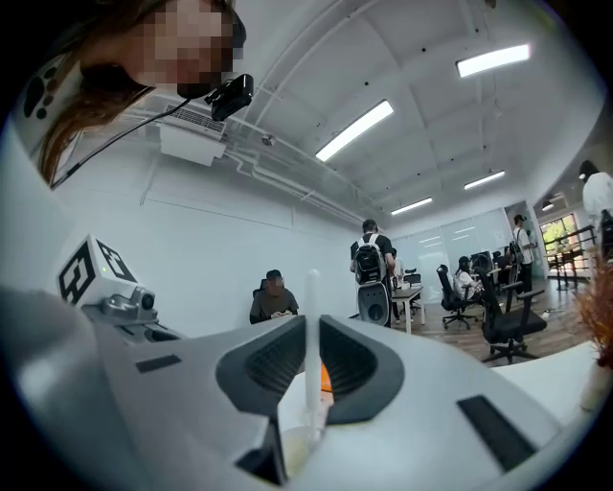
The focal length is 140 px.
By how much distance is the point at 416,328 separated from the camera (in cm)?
209.3

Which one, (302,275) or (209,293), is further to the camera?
(302,275)

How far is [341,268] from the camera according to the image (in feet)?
11.839

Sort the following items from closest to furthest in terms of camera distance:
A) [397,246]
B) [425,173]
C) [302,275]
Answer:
[302,275]
[425,173]
[397,246]

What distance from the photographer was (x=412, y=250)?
164.89 inches

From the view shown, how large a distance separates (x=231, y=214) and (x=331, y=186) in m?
2.707

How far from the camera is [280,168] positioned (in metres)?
2.638

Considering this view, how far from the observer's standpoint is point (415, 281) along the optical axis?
3284 mm

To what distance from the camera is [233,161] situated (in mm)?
2154

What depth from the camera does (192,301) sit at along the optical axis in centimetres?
148.8

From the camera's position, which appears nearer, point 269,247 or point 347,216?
point 269,247

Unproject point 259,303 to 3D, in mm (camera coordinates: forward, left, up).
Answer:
(1483, 601, -659)

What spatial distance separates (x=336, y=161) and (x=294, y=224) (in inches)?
68.73

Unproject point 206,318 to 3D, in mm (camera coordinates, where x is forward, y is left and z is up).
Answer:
(1543, 1422, -995)

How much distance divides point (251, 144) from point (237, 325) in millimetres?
2781

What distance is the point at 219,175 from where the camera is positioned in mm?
2066

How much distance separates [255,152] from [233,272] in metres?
1.858
